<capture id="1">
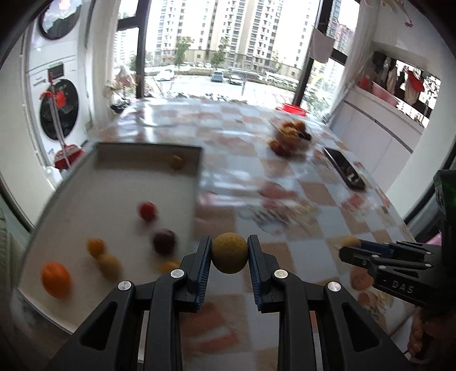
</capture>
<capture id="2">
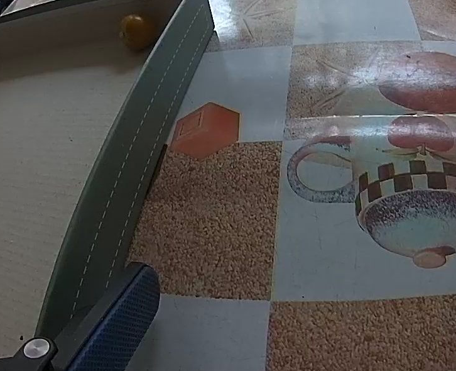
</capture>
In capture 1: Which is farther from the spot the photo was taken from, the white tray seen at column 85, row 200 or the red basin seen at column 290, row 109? red basin
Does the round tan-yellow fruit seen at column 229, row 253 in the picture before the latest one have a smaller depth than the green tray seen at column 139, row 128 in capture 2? Yes.
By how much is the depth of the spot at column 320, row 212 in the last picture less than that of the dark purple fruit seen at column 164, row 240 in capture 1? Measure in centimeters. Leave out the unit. 3.4
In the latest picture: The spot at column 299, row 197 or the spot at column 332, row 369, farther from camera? spot at column 299, row 197
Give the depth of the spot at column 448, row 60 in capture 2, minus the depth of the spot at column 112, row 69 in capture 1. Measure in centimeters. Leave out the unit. -87.8
